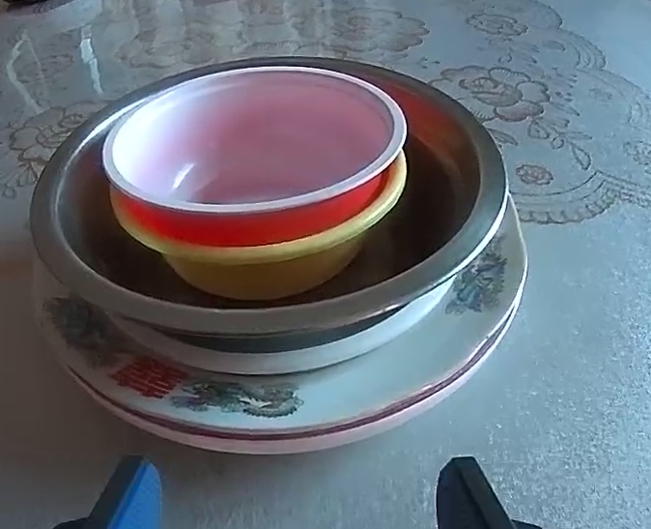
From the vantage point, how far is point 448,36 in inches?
18.98

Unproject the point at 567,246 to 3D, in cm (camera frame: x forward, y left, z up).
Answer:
(28.5, -12.3, 1.1)

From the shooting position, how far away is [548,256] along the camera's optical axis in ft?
0.916

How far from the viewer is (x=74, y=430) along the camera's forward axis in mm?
213

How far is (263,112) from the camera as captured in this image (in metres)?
0.256

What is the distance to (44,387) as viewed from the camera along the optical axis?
22.8 cm

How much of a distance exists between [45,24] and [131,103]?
17.11 inches

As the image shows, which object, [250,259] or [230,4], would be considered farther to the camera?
[230,4]

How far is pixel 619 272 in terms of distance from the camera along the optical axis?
0.887 feet

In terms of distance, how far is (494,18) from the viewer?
52.1 centimetres

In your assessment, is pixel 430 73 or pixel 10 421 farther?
pixel 430 73

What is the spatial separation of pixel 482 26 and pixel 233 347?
1.444 ft

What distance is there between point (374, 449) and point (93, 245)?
127 millimetres

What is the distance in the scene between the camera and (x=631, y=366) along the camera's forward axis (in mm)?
230

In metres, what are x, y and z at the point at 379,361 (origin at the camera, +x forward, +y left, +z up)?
(0.188, -0.017, -0.031)

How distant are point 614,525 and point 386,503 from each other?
0.085m

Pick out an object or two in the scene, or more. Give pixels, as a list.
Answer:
- lace-patterned bench (650, 332)
